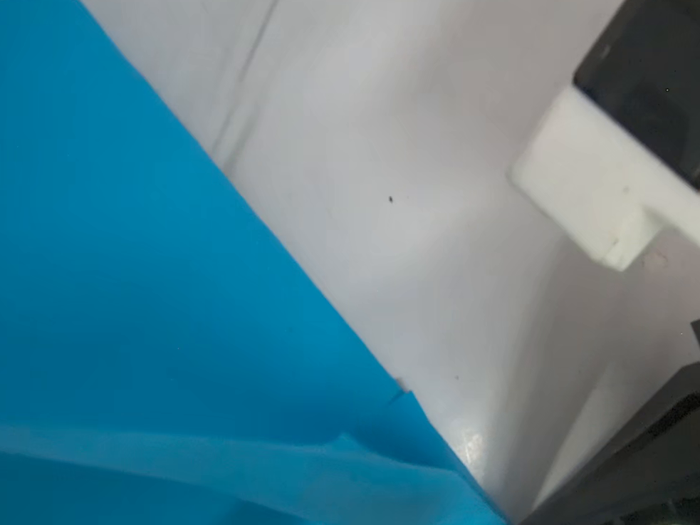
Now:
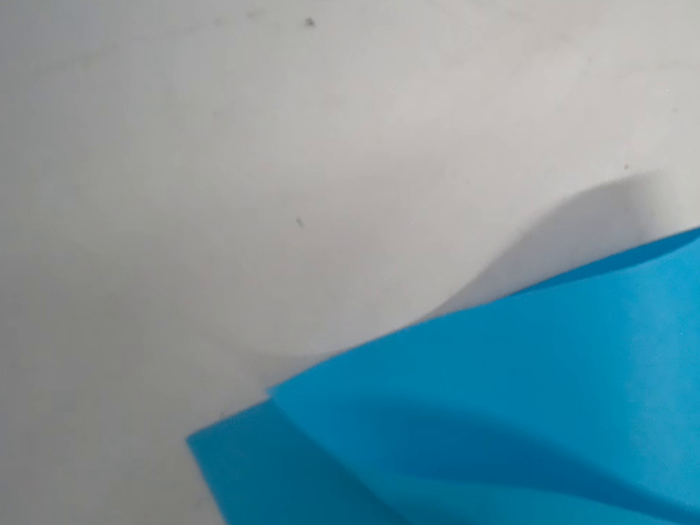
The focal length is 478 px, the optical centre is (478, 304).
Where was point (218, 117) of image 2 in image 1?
out of view
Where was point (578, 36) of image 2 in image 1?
out of view
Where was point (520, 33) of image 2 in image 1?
out of view
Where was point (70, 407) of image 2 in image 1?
out of view
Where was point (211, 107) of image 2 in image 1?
out of view
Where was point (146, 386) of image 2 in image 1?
out of view
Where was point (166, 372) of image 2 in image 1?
out of view
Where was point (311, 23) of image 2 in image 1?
out of view
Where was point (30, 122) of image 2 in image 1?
out of view
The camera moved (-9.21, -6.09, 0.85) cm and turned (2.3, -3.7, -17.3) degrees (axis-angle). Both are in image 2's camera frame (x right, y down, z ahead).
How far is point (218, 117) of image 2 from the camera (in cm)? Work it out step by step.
Same point in image 1: out of view, so can't triangulate
Estimated depth ≈ 7.5 cm
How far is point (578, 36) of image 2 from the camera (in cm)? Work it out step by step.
Same point in image 1: out of view, so can't triangulate
Estimated depth ≈ 9.0 cm
